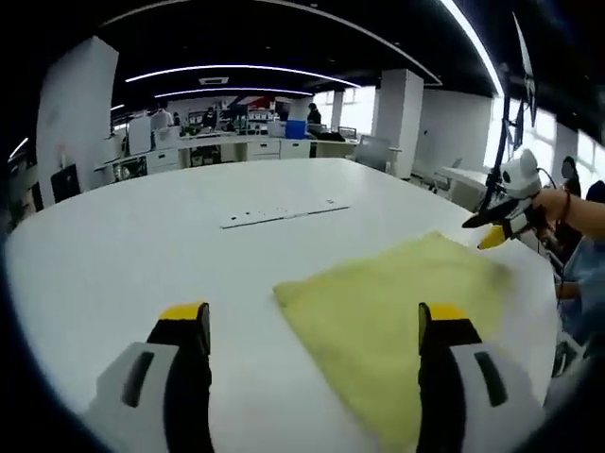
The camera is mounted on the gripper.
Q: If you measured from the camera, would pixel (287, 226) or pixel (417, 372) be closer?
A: pixel (417, 372)
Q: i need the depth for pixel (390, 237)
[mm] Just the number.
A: 357
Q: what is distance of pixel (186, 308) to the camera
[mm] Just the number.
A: 83
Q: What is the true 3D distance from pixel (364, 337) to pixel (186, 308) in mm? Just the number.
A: 162
